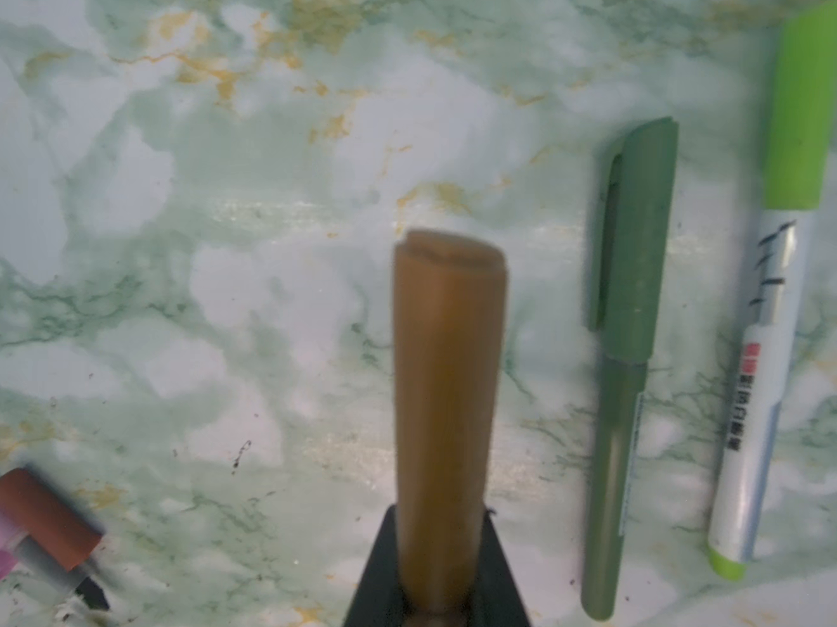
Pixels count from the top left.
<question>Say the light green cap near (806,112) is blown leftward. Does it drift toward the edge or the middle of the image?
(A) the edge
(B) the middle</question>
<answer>(B) the middle</answer>
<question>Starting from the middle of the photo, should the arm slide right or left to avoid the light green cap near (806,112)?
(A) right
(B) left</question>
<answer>(B) left</answer>
